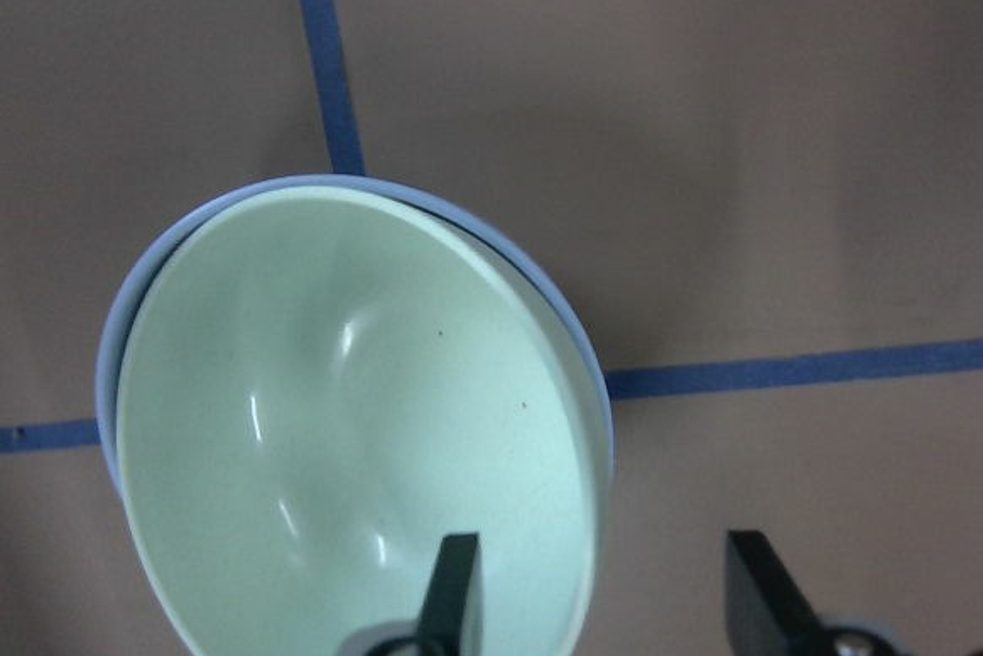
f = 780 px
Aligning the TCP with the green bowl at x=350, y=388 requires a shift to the left.
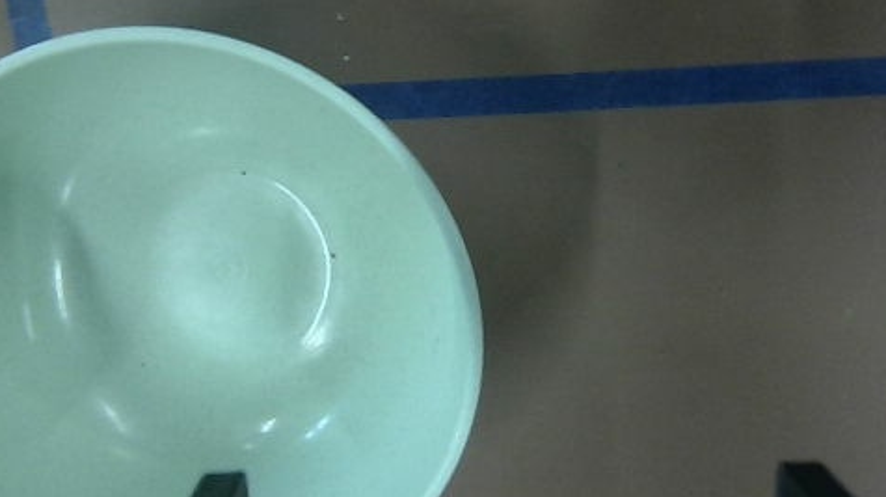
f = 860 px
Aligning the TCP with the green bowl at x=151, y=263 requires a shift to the left.
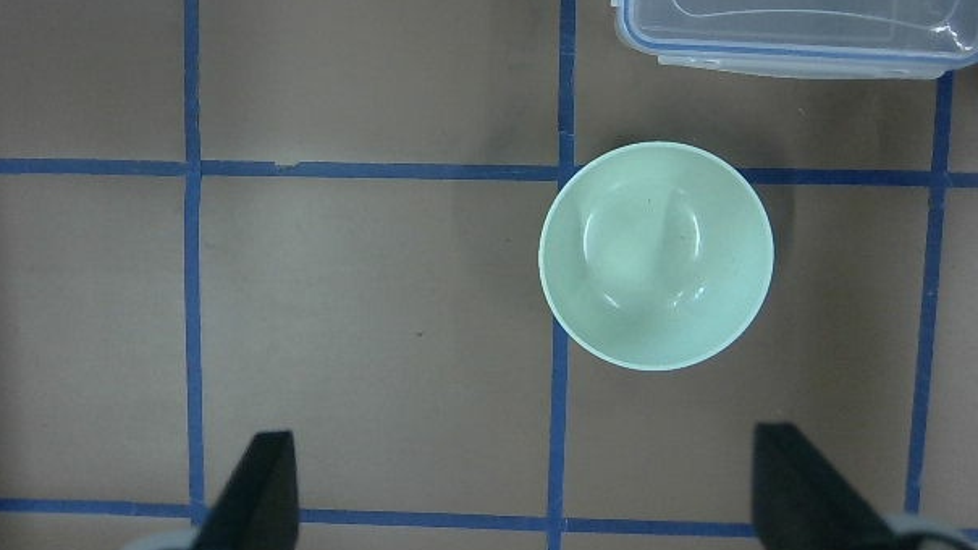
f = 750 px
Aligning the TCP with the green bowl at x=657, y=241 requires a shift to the right.
